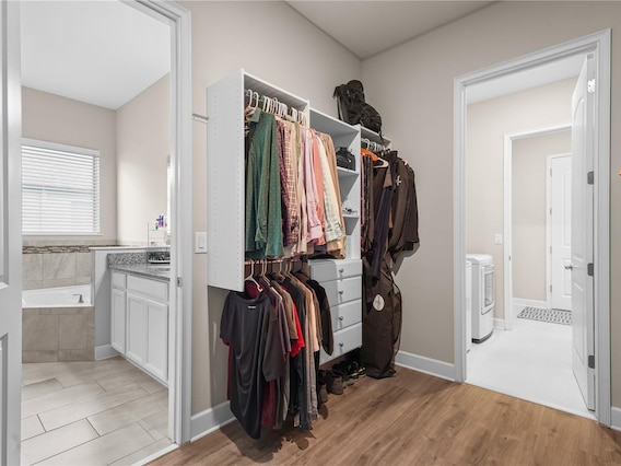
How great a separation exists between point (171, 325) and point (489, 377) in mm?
2414

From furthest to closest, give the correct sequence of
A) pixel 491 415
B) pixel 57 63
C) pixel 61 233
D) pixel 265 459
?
1. pixel 61 233
2. pixel 57 63
3. pixel 491 415
4. pixel 265 459

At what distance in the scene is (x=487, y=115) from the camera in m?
4.22

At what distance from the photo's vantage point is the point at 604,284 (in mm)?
2020

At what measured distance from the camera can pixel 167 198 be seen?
3.91 metres

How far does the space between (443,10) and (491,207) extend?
2472 millimetres

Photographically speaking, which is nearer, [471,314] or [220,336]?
[220,336]

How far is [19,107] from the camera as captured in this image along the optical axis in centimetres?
98

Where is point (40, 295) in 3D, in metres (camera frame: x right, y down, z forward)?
(-2.89, 0.68, 3.70)

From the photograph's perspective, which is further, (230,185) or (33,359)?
(33,359)

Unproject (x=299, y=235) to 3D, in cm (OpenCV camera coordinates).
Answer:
(-6, 2, 188)

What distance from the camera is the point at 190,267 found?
191cm

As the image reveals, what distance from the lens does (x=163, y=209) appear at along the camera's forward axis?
12.9 ft

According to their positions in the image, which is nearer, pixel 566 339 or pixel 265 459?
pixel 265 459

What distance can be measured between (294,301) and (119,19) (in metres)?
2.69

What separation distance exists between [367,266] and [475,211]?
231 centimetres

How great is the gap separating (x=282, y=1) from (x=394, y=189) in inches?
64.1

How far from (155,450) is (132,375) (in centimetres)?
121

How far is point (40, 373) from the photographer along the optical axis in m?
2.89

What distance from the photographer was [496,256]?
163 inches

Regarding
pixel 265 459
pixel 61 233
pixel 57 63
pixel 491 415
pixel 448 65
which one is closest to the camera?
pixel 265 459

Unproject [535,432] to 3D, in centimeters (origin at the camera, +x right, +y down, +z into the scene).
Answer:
(130, 115, 194)

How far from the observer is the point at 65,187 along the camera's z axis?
443 cm
